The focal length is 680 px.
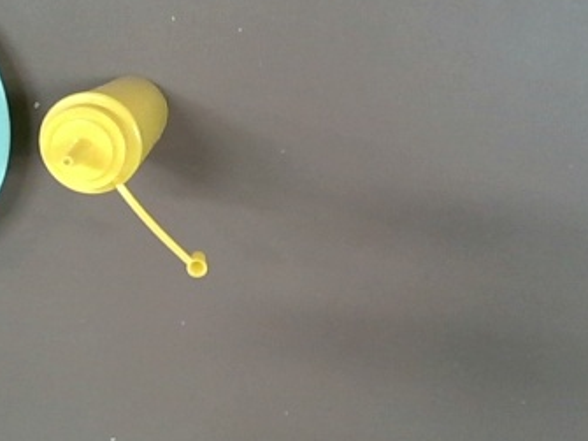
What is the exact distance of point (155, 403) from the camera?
505mm

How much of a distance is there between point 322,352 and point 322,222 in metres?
0.10

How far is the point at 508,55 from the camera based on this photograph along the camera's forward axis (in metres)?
0.45

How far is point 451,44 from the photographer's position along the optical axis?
449 millimetres

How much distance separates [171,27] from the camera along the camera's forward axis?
430mm

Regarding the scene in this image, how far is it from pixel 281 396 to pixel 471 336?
14.7 cm

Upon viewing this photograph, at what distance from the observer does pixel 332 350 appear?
0.50 meters

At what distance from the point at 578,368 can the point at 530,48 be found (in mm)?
241

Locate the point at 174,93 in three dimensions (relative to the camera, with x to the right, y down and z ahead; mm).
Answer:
(-79, -83, 442)

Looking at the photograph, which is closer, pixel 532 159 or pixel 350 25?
pixel 350 25

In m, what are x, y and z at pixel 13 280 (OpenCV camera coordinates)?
(-0.199, 0.042, 0.469)

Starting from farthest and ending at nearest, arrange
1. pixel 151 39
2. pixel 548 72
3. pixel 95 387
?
pixel 95 387, pixel 548 72, pixel 151 39

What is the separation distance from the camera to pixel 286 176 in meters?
0.46

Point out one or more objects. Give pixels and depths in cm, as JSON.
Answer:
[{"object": "bottle", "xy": [104, 134], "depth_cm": 29.8}]

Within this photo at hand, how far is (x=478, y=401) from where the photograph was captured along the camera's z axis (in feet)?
1.72

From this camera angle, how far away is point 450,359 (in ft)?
1.68

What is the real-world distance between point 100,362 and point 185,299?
8.1 cm
